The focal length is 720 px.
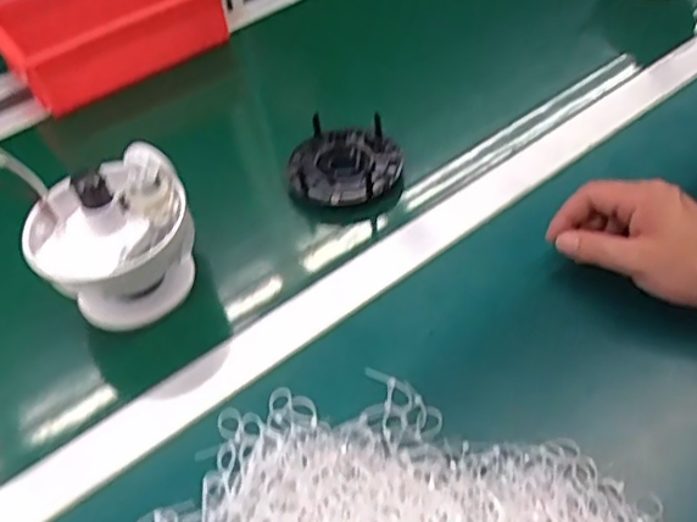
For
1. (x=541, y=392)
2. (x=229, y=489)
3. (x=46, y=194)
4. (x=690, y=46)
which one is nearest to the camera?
(x=229, y=489)

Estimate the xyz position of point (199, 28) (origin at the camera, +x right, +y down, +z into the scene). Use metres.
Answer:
(-0.158, -0.245, 0.759)

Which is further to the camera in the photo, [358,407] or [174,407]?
[174,407]

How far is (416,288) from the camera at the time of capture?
20.93 inches

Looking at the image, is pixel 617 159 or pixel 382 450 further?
pixel 617 159

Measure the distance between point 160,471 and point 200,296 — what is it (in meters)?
0.18

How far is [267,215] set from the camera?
1.08 meters

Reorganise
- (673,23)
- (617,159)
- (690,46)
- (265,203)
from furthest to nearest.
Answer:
(265,203)
(673,23)
(690,46)
(617,159)

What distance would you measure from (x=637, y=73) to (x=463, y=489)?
0.49 metres

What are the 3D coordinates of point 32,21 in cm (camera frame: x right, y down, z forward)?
(-41.7, -31.6, 94.7)

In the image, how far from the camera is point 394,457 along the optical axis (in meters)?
0.43

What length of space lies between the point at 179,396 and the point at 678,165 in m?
0.44

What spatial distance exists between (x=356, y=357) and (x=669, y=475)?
0.21 metres

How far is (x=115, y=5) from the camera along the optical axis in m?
0.88

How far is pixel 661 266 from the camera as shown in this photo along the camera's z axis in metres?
0.47

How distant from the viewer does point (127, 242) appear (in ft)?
1.67

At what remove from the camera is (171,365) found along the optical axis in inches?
23.76

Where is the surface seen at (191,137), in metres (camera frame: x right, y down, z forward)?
(-0.209, -0.165, 0.957)

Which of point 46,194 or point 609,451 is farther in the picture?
point 46,194

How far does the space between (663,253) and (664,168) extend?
6.38 inches

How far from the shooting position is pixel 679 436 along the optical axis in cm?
45.0

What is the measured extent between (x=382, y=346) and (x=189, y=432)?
14.3 centimetres

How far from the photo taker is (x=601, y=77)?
0.71 meters
